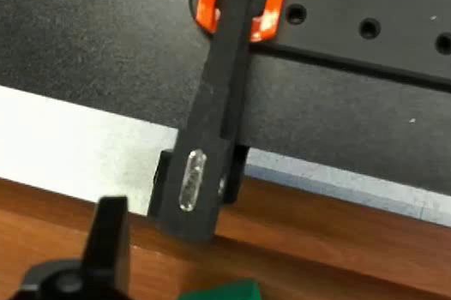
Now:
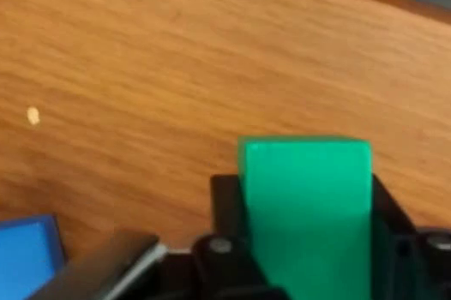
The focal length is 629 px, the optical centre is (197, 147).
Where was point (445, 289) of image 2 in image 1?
on the gripper
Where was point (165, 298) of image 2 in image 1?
on the gripper
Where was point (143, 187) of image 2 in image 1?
out of view
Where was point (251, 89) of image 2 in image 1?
out of view
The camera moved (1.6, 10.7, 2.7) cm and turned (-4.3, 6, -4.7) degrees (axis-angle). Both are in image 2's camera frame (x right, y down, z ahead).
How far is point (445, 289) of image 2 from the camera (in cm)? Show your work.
Match in image 1: it moves with the camera, so can't triangulate
Depth by eye ~ 10.4 cm
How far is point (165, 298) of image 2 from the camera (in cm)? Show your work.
Match in image 1: it moves with the camera, so can't triangulate
Depth by eye ~ 11.4 cm
